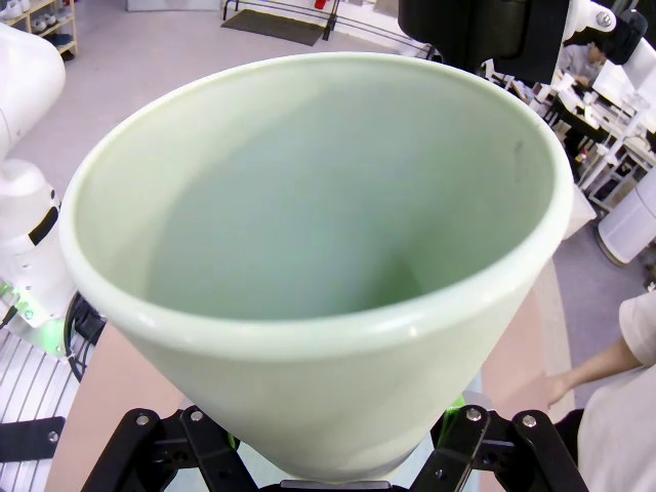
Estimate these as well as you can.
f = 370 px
Between the surface at (39, 379) and the surface at (128, 92), the one that lies farther from the camera is the surface at (128, 92).
Relative to the camera, the surface at (93, 44) sits at a depth of 7.4 feet.
Along the camera's viewing axis, the surface at (41, 293) is 1.4 feet out.
From the lens, the surface at (592, 173) is about 7.3 feet away.
Along the camera's viewing axis, the surface at (613, 110) is 6.6 feet out.
Looking through the camera, the surface at (41, 285) is about 1.4 feet away.
